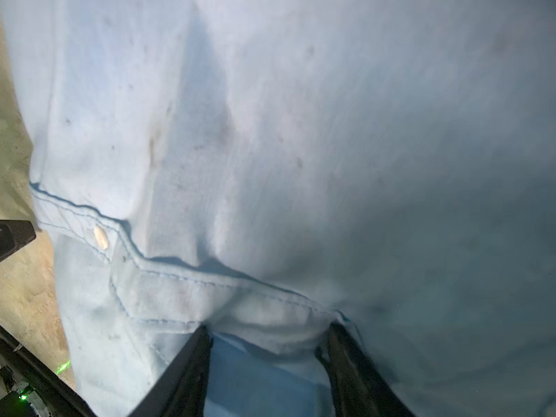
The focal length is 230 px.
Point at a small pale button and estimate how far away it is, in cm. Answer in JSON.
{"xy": [99, 233], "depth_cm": 10.5}
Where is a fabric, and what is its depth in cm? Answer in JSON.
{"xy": [315, 164], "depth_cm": 6.6}
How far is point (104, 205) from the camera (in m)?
0.097
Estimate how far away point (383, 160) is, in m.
0.062
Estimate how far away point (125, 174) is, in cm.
8.6
